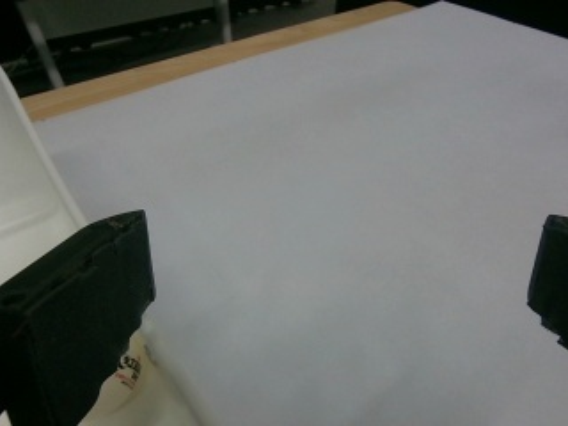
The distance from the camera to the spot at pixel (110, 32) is 65.8 in.
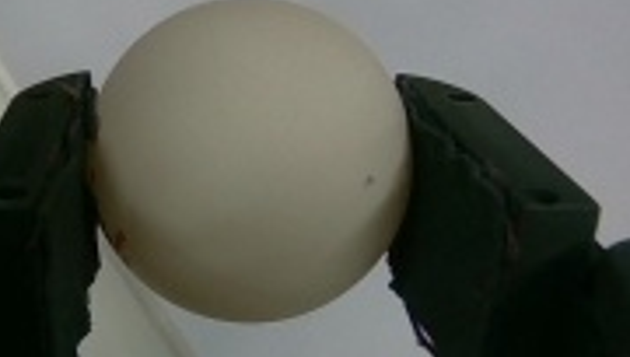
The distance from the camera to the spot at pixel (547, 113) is 11.2 in.
